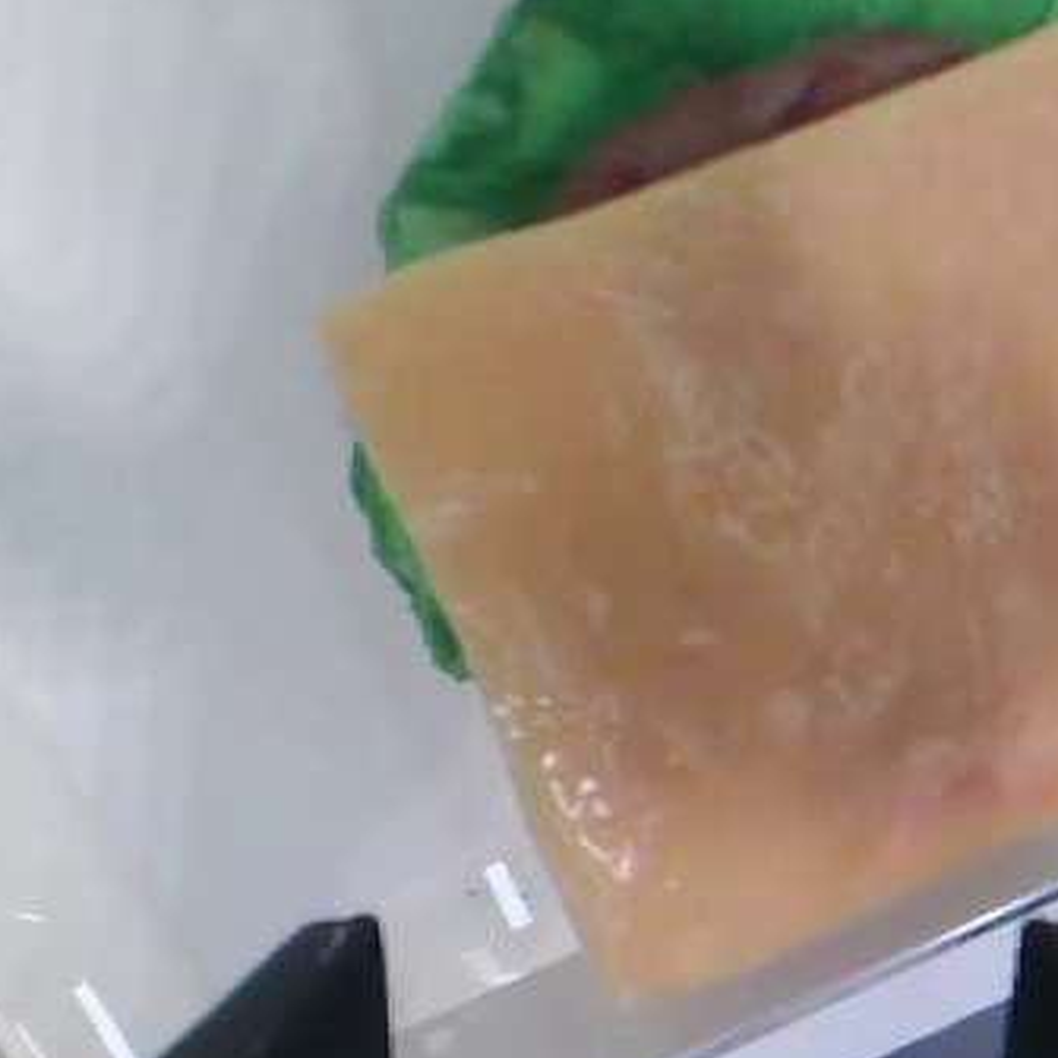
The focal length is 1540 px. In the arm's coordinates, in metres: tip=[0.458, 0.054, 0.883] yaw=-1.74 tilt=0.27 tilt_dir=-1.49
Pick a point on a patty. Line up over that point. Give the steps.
Patty: at (832, 77)
Where the gripper would land: (575, 751)
Offset right in the image: about 0.029 m
Offset up in the image: about 0.069 m
Image right, in the arm's axes = (cos(yaw), sin(yaw)) = (cos(-1.74), sin(-1.74)) = (-0.168, -0.986)
Image up, in the arm's axes = (-sin(yaw), cos(yaw)) = (0.986, -0.168)
Move = offset right * image right + offset up * image up = 0.029 * (-0.168, -0.986) + 0.069 * (0.986, -0.168) = (0.063, -0.040) m
New position = tip + move = (0.458, 0.054) + (0.063, -0.040) = (0.521, 0.014) m
Length of the move = sqrt(0.063^2 + (-0.040)^2) = 0.075 m
Already lined up (within 0.02 m)? 0.075 >= 0.02, so no
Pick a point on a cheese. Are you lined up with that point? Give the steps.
Cheese: at (784, 465)
Where the gripper would land: (575, 751)
Offset right in the image: about 0.022 m
Offset up in the image: about 0.030 m
Image right, in the arm's axes = (cos(yaw), sin(yaw)) = (cos(-1.74), sin(-1.74)) = (-0.168, -0.986)
Image up, in the arm's axes = (-sin(yaw), cos(yaw)) = (0.986, -0.168)
Move = offset right * image right + offset up * image up = 0.022 * (-0.168, -0.986) + 0.030 * (0.986, -0.168) = (0.026, -0.027) m
New position = tip + move = (0.458, 0.054) + (0.026, -0.027) = (0.484, 0.027) m
Length of the move = sqrt(0.026^2 + (-0.027)^2) = 0.037 m
Lined up (within 0.02 m)? 0.037 >= 0.02, so no
